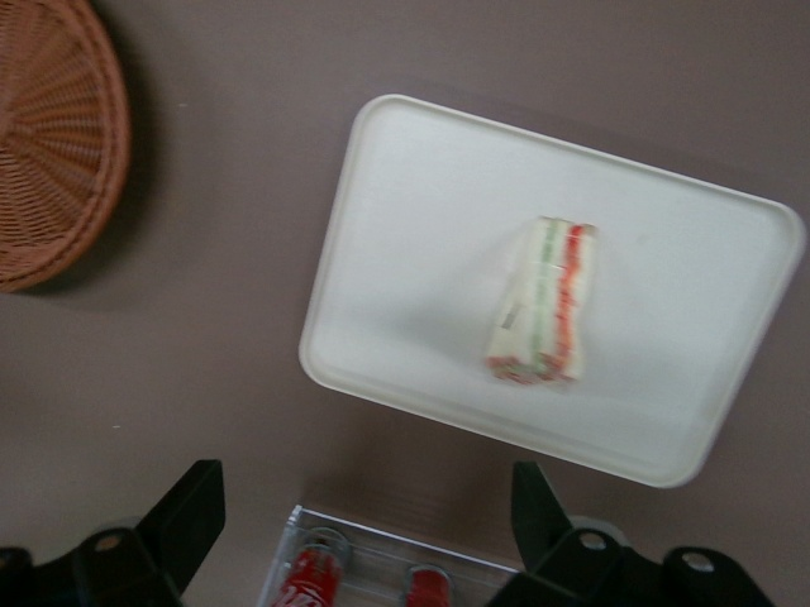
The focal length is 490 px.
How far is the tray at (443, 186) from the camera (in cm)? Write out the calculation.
True size: about 38.4 cm
Edge pixels: (328, 233), (752, 355)
Size in the image = sqrt((752 - 328)^2 + (355 - 233)^2) = 441 px
Depth = focal length * true size / size in the image = 490 * 38.4 / 441 = 42.7 cm
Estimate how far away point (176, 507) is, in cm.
11.9
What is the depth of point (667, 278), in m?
0.41
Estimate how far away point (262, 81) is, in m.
0.42
